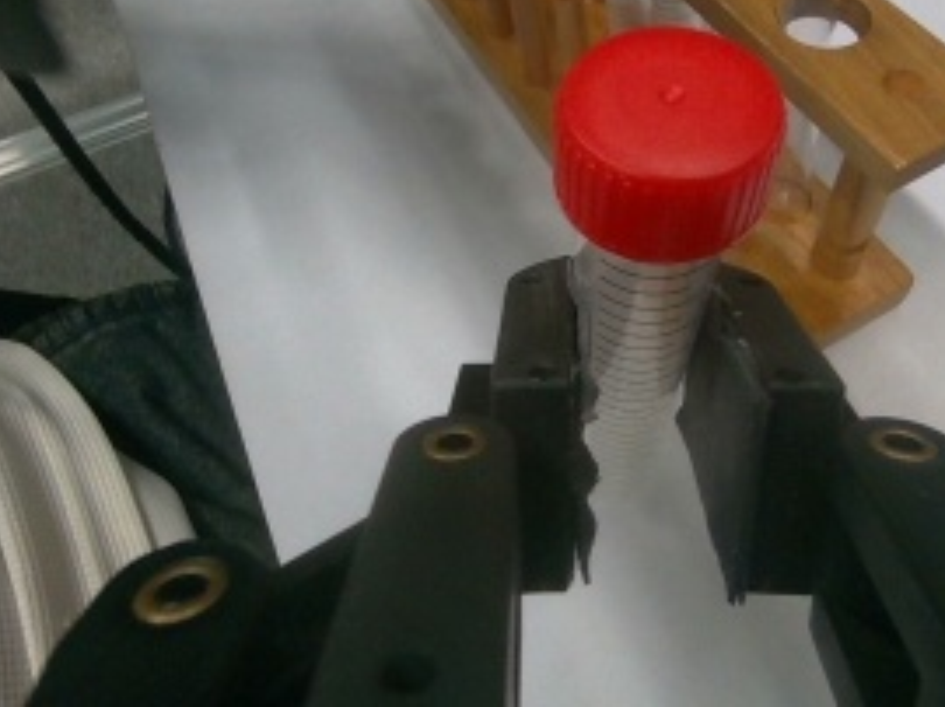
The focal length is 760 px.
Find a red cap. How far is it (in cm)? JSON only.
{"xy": [670, 113], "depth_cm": 5.7}
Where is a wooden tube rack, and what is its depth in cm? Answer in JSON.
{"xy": [897, 99], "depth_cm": 16.8}
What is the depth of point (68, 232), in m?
1.110
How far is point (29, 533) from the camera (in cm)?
23.7
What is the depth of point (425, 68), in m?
0.309
